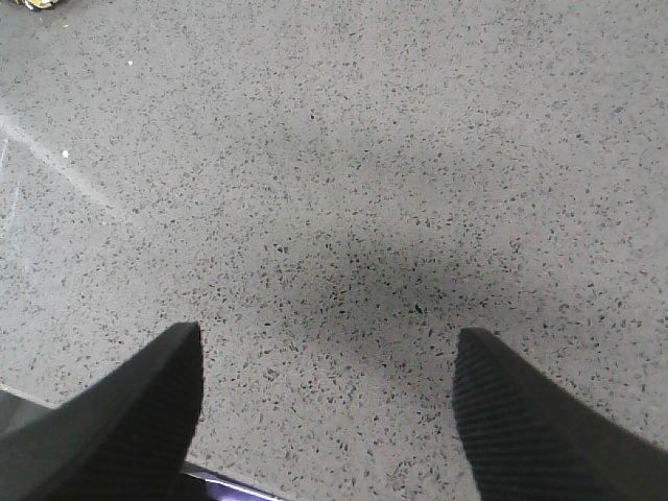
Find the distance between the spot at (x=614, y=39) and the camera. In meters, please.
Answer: Somewhere near 0.319 meters.
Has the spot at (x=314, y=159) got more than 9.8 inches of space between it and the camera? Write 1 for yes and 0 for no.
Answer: 1
